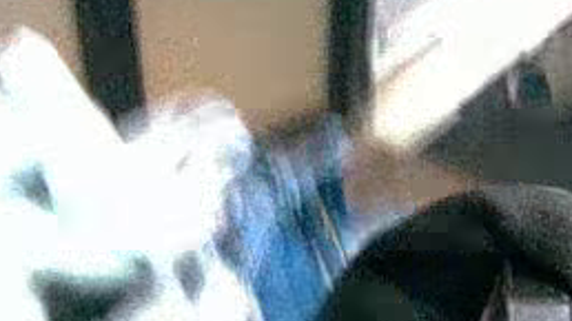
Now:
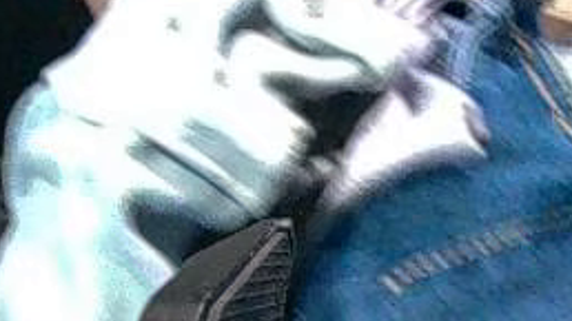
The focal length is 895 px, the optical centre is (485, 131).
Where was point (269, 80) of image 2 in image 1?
[34, 279]
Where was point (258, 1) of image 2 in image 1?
[39, 168]
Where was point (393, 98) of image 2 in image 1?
[172, 286]
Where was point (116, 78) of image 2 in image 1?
out of view
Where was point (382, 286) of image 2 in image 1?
out of view
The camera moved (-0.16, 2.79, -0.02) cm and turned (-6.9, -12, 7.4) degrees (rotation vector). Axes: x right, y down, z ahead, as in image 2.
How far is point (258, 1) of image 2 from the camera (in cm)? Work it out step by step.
In image 1: (39, 168)
Lens distortion: small
With the camera's turn undone = (39, 168) rotated by (6.9, 12, -7.4) degrees = (255, 103)
Disparity in y = 103 − 1 = 102 px
Pixels from centre = 103 − 131 = -28 px
Depth = (focal length × move down − pixels from centre × move ahead) / disparity = (895 × 2.79 − (-28) × (-0.02)) / 102 = (2497.05 − 0.56) / 102 = 2496.49 / 102 = 24.5 cm
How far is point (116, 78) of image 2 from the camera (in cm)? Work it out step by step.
In image 1: out of view, so can't triangulate
Depth by eye ≈ 20.6 cm
